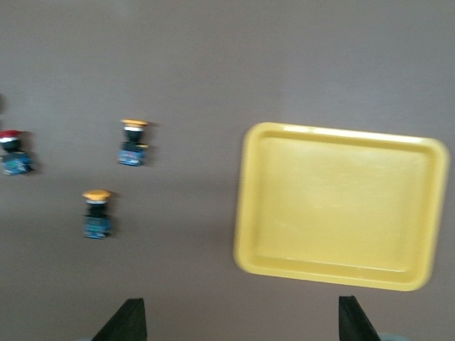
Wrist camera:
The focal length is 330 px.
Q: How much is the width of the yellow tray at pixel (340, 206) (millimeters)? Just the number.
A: 339
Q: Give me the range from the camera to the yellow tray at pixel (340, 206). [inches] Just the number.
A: 22.9
